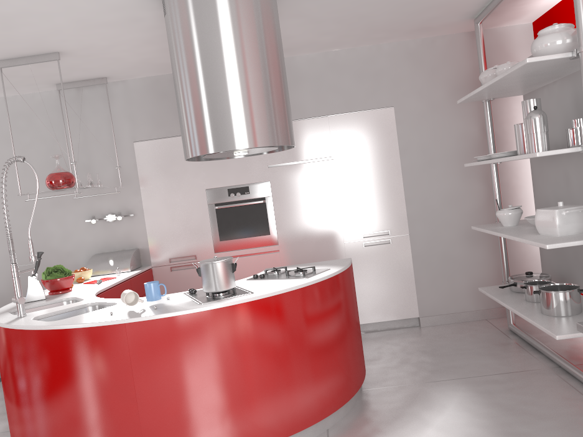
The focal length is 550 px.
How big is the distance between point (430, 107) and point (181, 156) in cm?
230

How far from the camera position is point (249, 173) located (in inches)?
199

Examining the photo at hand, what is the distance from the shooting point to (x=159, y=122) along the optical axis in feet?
16.6

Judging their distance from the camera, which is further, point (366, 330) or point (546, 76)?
point (366, 330)

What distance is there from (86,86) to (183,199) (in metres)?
1.35

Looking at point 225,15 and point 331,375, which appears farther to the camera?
point 331,375

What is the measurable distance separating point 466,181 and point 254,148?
8.69 feet

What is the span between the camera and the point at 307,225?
5063 millimetres

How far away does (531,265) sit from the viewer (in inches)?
197

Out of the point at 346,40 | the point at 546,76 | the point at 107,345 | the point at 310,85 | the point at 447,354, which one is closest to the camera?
the point at 107,345

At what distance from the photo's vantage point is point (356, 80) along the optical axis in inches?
196

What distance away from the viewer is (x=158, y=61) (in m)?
4.59

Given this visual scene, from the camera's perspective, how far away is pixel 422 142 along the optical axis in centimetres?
498

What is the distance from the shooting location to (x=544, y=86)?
4.10 m

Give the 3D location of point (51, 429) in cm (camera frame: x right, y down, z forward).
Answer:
(-125, 110, 289)

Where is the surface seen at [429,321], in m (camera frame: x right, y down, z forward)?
(1.27, 0.94, 5.05)

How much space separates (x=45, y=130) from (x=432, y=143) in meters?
3.55

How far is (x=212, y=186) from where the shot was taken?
5085 millimetres

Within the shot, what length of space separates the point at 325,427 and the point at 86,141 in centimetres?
342

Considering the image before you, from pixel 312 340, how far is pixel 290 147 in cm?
114

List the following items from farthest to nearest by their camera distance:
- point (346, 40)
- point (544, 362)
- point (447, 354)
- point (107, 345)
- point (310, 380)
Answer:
point (346, 40) > point (447, 354) > point (544, 362) > point (310, 380) > point (107, 345)

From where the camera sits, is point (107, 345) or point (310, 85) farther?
point (310, 85)

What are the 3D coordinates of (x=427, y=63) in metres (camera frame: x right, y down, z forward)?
(1.22, -1.39, 4.93)
